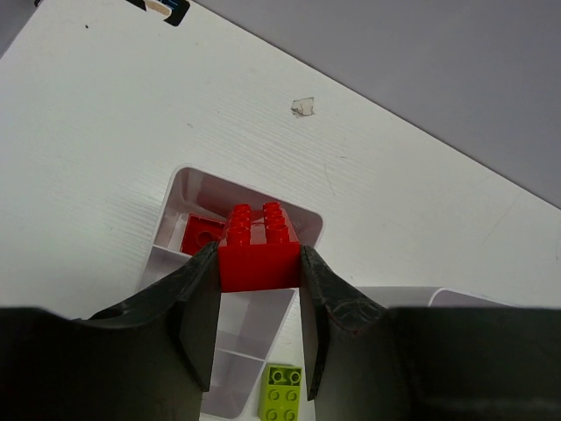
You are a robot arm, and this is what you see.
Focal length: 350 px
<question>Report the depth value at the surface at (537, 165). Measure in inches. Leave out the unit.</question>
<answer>16.2</answer>
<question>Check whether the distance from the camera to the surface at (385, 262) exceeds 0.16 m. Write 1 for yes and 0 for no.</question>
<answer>1</answer>
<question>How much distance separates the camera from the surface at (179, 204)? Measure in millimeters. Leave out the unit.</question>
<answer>245</answer>
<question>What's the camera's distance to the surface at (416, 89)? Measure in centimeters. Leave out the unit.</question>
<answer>38.0</answer>
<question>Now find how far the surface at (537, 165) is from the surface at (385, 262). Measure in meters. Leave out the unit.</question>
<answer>0.231</answer>
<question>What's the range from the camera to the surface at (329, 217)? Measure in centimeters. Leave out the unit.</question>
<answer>36.2</answer>
